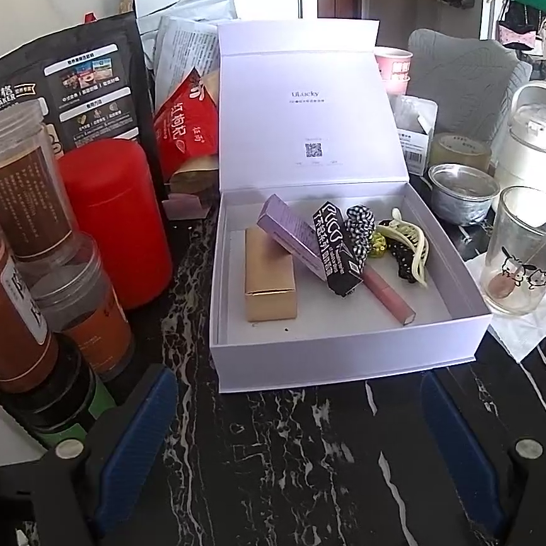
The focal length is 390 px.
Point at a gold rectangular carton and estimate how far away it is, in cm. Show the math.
Position in the image: (268, 280)
Edges: (244, 274), (293, 272)
Span in the image = √((293 - 244)² + (274 - 272)²) = 49 px
Real span ≈ 4.3 cm
Depth = focal length · real span / span in the image = 390 · 4.3 / 49 = 34.2 cm
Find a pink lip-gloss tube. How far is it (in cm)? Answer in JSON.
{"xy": [388, 296], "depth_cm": 35.7}
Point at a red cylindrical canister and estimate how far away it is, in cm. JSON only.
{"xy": [114, 217], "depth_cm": 29.9}
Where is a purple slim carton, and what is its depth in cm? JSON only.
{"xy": [290, 233], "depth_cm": 35.5}
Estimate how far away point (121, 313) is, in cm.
30.6
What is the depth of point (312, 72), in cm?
47.7
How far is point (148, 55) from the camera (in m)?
0.58
